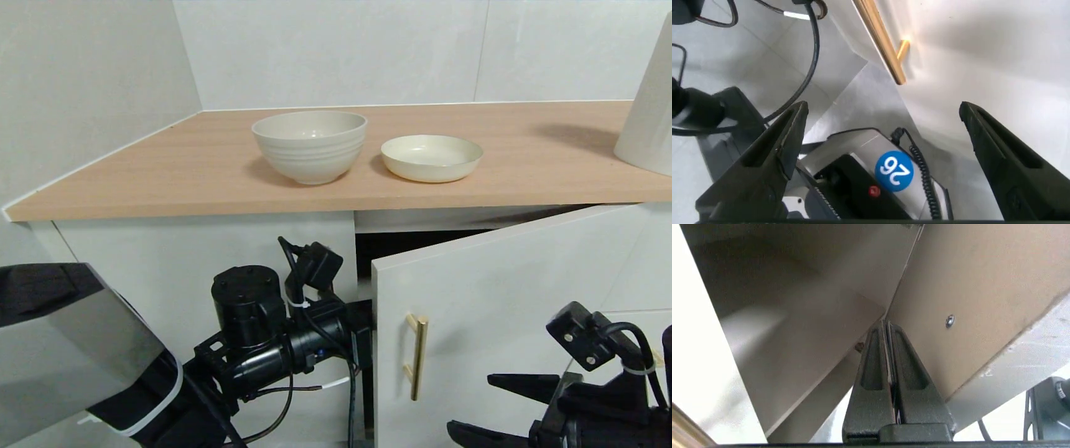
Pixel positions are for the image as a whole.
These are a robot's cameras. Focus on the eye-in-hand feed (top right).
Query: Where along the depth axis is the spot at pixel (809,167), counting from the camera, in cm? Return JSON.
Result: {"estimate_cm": 63.1}
